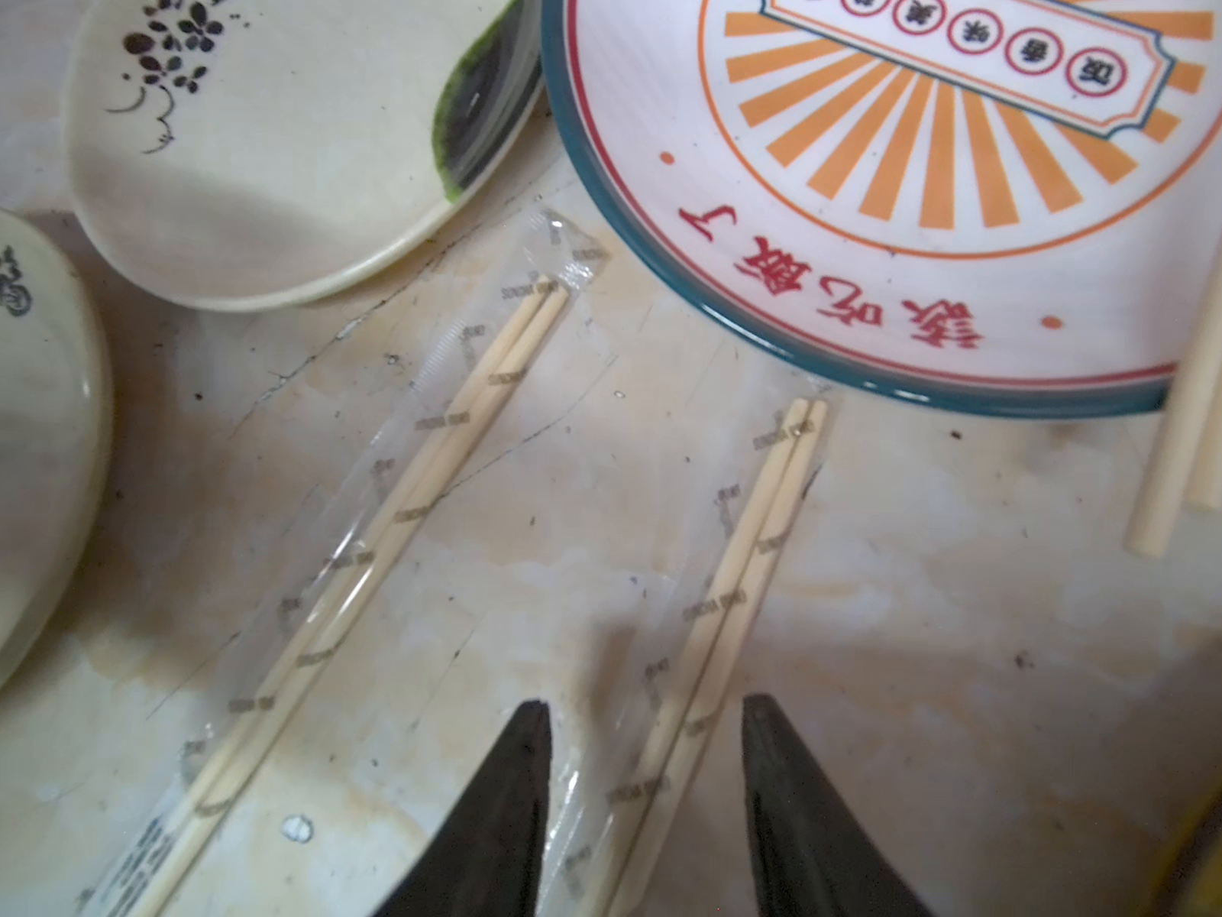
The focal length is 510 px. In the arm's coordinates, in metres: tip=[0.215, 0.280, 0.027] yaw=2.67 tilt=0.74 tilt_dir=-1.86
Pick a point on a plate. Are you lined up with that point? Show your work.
Plate: pixel (280, 138)
Spot straight below the gripper: (657, 720)
Gap right in the picture ≈ -0.116 m
Gap up in the picture ≈ 0.152 m
Picture right, in the arm's axes = (cos(yaw), sin(yaw)) = (cos(2.67), sin(2.67)) = (-0.891, 0.454)
Picture up, in the arm's axes = (-sin(yaw), cos(yaw)) = (-0.454, -0.891)
Move = gap right * picture right + gap up * picture up = -0.116 * (-0.891, 0.454) + 0.152 * (-0.454, -0.891) = (0.034, -0.188) m
Target = tip + move = (0.215, 0.280) + (0.034, -0.188) = (0.249, 0.092) m
Length of the move = sqrt(0.034^2 + (-0.188)^2) = 0.191 m
Lined up (within 0.02 m)? 0.191 >= 0.02, so no
